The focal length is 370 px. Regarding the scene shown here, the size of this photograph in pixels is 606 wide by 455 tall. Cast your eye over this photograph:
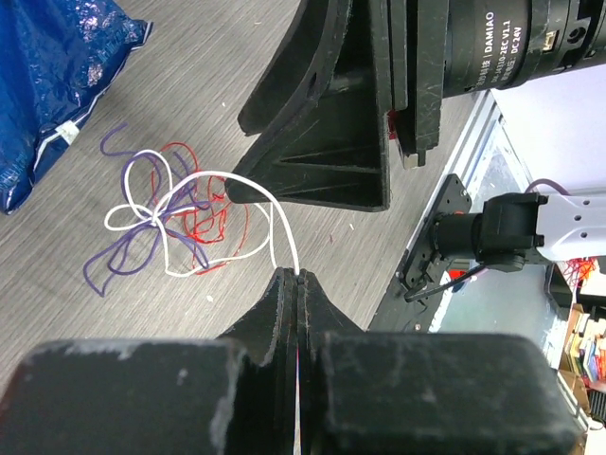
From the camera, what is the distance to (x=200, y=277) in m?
0.317

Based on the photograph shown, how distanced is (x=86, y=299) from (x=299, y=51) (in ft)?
0.726

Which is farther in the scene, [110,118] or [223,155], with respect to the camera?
[223,155]

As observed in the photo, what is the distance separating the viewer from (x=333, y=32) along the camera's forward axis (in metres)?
0.113

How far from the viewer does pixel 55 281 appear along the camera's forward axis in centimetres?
25.2

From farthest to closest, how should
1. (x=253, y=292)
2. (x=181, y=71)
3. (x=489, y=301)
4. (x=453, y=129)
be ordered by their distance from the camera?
1. (x=489, y=301)
2. (x=453, y=129)
3. (x=253, y=292)
4. (x=181, y=71)

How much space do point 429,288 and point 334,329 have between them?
1.503ft

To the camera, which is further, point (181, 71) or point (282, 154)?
point (181, 71)

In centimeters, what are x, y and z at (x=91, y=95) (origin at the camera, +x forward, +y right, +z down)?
(25.0, -14.5, -9.1)

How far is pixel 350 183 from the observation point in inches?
6.87

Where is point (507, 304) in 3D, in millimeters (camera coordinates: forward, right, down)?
(670, 369, 136)

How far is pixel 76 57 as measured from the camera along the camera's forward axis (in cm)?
24.1

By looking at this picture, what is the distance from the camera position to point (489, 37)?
135mm

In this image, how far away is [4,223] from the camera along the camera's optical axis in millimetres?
236

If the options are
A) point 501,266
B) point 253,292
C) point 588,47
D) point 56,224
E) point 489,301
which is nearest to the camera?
point 588,47

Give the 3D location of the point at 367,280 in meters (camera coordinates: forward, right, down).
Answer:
(0.446, 0.077, 0.061)

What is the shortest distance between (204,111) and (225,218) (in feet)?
0.312

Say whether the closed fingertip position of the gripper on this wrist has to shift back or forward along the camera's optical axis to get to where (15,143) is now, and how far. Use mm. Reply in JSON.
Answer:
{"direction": "forward", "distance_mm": 58}

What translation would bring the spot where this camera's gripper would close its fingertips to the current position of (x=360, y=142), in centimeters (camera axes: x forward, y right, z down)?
(0.9, 2.7, -5.5)

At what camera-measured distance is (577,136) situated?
64.2 centimetres

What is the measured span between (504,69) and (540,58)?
0.013m

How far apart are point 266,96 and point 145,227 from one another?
0.150 metres

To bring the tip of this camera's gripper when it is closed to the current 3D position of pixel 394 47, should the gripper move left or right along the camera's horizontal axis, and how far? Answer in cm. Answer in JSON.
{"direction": "right", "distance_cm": 3.1}

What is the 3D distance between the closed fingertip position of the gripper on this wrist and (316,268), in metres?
0.250

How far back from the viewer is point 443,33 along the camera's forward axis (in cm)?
12.2

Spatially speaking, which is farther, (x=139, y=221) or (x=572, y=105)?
(x=572, y=105)

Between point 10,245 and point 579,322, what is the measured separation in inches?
105.63
